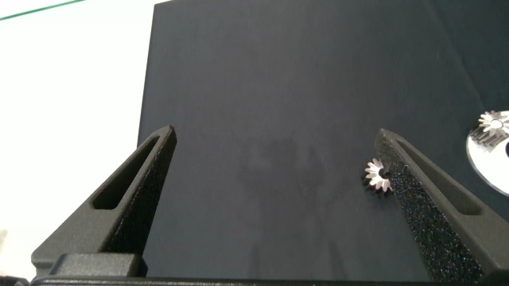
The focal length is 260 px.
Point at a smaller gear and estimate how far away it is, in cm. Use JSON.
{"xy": [380, 183], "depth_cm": 34.8}
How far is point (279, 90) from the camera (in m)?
0.48
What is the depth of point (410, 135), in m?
0.40
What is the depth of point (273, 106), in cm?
47.0
